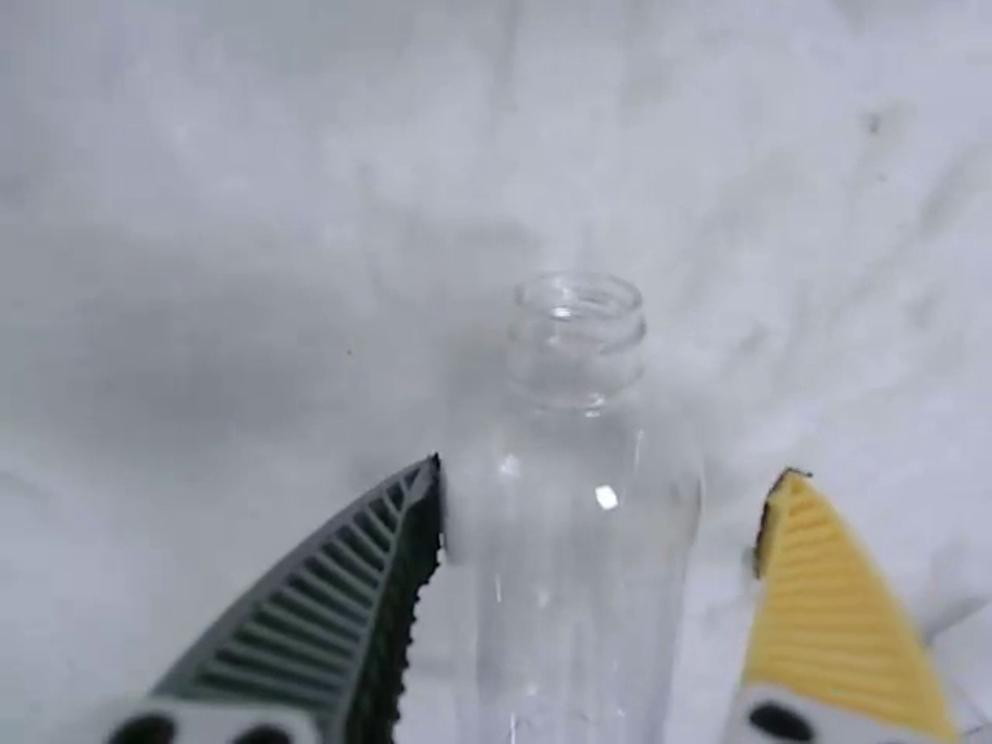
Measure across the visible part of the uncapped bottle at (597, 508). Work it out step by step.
Actual size ~ 5.0 cm
Endpoints: (450, 508), (699, 508)
Size in the image = 699 - 450 = 249 px
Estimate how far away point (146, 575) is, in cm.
15.3
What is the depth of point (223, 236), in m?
0.118
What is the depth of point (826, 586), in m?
0.097
